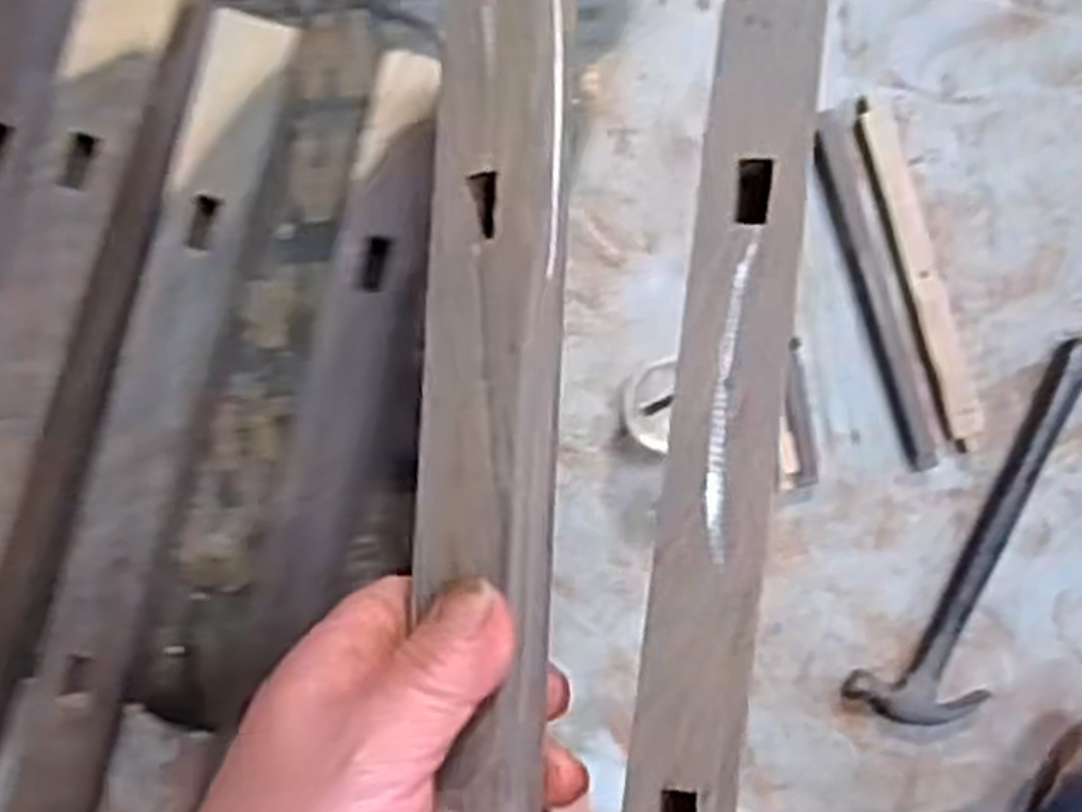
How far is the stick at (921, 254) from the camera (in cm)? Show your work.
Edge pixels: (866, 93), (973, 450)
Real span ~ 36.4 cm
Span in the image = sqrt((973 - 866)**2 + (450 - 93)**2) = 373 px
Focal length ~ 1160 px
Depth = focal length * real span / span in the image = 1160 * 36.4 / 373 = 113.2 cm
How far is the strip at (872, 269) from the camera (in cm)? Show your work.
Edge pixels: (826, 111), (925, 470)
Real span ~ 35.9 cm
Span in the image = sqrt((925 - 826)**2 + (470 - 111)**2) = 372 px
Depth = focal length * real span / span in the image = 1160 * 35.9 / 372 = 111.9 cm
